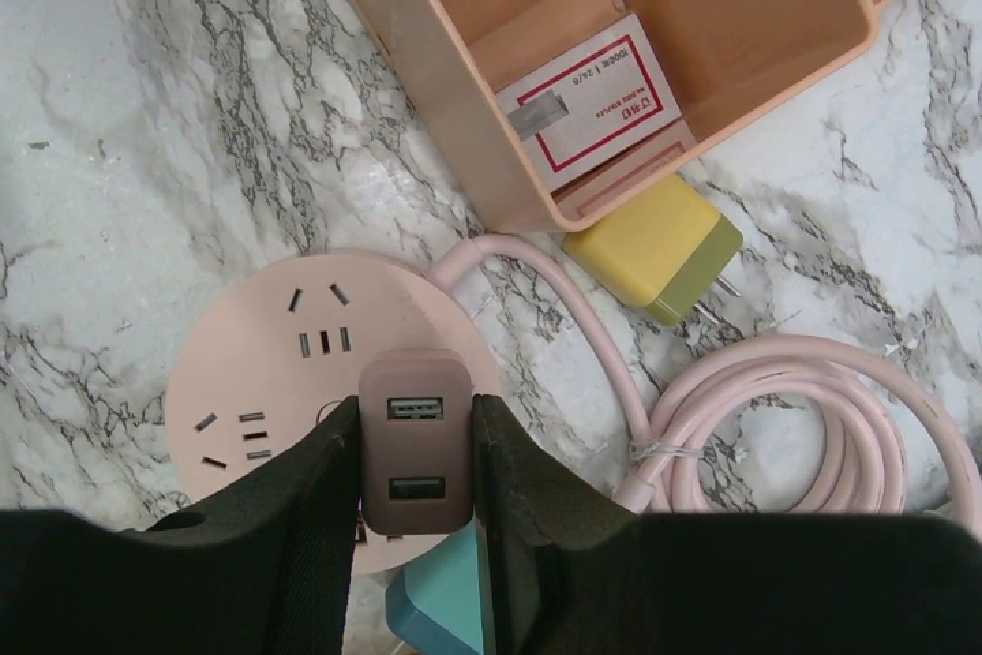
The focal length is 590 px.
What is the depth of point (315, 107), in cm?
20.1
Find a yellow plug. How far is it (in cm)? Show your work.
Location: (658, 251)
Edge pixels: (621, 299), (710, 204)
Size in the image = sqrt((710 - 621)^2 + (299 - 204)^2) = 130 px
True size ≈ 4.2 cm
Depth = focal length * true size / size in the image = 590 * 4.2 / 130 = 19.1 cm
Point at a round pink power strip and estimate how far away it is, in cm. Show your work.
Location: (284, 341)
Edge pixels: (167, 406), (457, 304)
Size in the image = sqrt((457 - 167)^2 + (406 - 304)^2) = 307 px
True size ≈ 9.6 cm
Depth = focal length * true size / size in the image = 590 * 9.6 / 307 = 18.4 cm
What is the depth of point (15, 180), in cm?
19.5
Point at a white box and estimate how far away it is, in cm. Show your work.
Location: (602, 85)
Edge pixels: (563, 54), (620, 152)
Size in the image = sqrt((620 - 563)^2 + (152 - 54)^2) = 113 px
True size ≈ 3.7 cm
Depth = focal length * true size / size in the image = 590 * 3.7 / 113 = 19.3 cm
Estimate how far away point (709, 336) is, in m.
0.23
